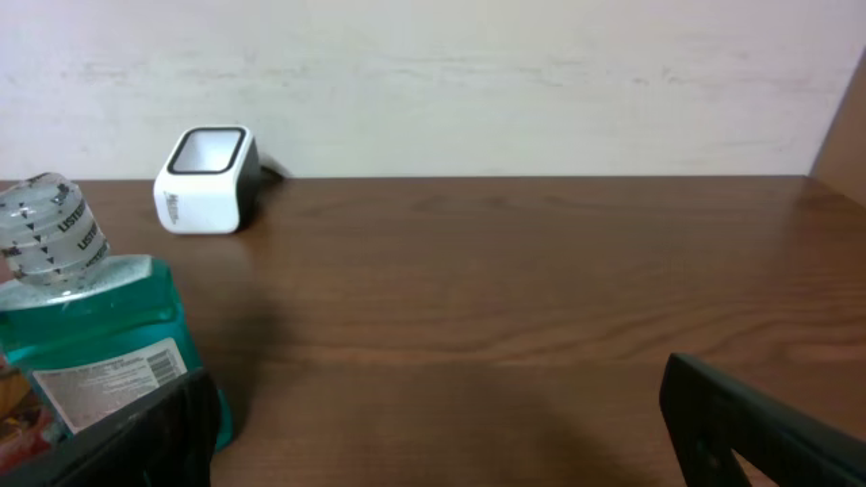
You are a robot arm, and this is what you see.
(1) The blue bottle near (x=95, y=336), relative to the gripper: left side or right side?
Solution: left
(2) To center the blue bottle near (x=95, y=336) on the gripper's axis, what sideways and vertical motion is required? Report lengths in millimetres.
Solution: left 151 millimetres / down 49 millimetres
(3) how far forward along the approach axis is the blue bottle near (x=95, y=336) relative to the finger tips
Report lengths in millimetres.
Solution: 88 millimetres
